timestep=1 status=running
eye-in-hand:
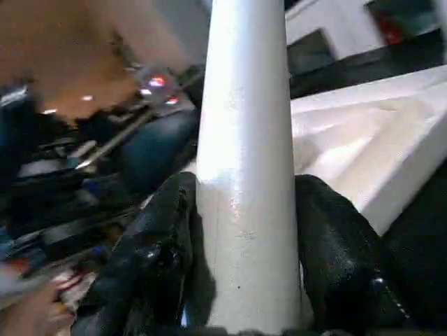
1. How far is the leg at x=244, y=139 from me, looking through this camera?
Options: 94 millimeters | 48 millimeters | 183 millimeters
94 millimeters
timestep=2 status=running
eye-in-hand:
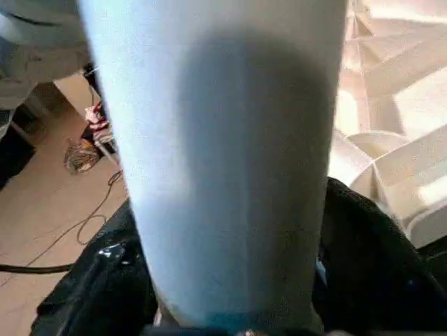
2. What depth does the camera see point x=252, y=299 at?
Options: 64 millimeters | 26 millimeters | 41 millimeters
64 millimeters
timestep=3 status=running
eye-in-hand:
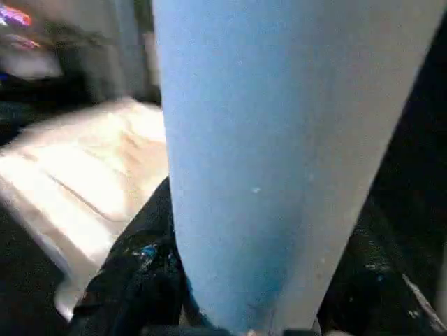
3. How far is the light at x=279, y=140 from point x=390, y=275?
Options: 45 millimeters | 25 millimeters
45 millimeters
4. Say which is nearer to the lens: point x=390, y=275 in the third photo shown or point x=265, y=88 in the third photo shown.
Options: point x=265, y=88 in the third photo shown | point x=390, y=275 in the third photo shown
point x=265, y=88 in the third photo shown
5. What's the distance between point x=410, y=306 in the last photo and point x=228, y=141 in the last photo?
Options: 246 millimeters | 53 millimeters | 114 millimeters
53 millimeters
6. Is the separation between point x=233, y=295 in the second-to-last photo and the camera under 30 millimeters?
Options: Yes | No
No
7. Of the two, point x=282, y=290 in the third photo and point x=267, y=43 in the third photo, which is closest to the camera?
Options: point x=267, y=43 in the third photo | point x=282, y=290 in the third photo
point x=267, y=43 in the third photo
